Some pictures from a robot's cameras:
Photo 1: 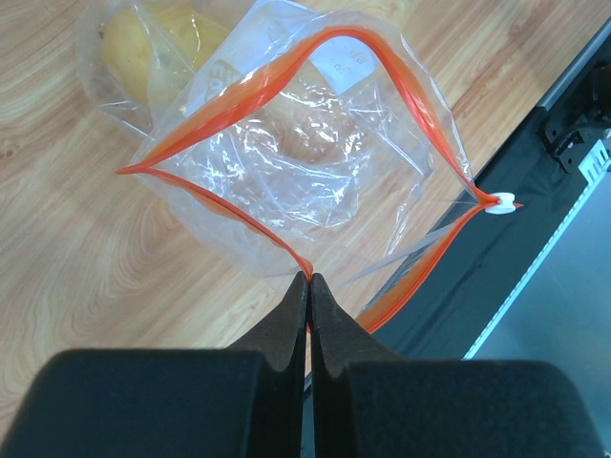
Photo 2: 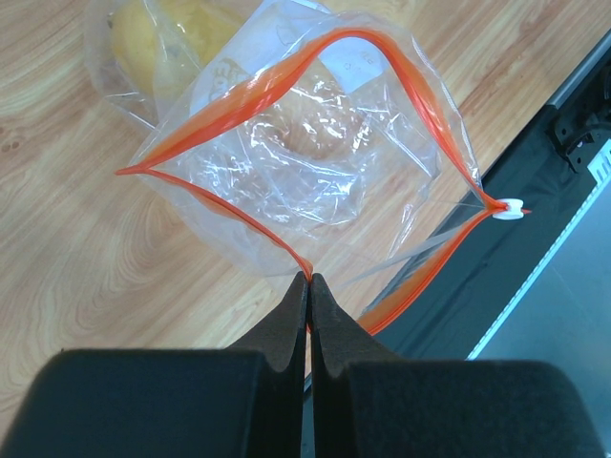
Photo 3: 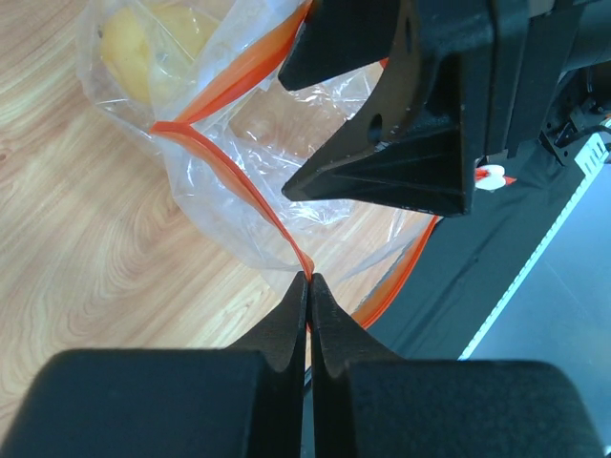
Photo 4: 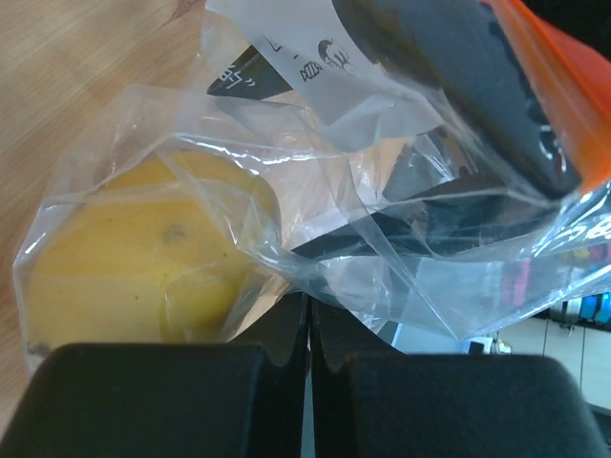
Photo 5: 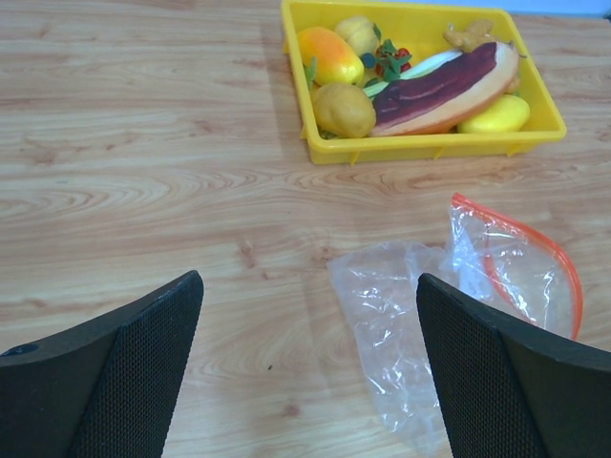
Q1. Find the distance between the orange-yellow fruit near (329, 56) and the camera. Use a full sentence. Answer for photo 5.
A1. The z-distance from the camera to the orange-yellow fruit near (329, 56) is 487 mm.

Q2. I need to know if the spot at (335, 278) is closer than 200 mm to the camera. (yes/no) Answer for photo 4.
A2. Yes

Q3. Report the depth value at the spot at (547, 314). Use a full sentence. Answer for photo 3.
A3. Along the camera's viewing axis, the spot at (547, 314) is 425 mm out.

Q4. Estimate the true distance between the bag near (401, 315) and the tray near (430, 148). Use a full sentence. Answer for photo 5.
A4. As the crow flies, the bag near (401, 315) to the tray near (430, 148) is 221 mm.

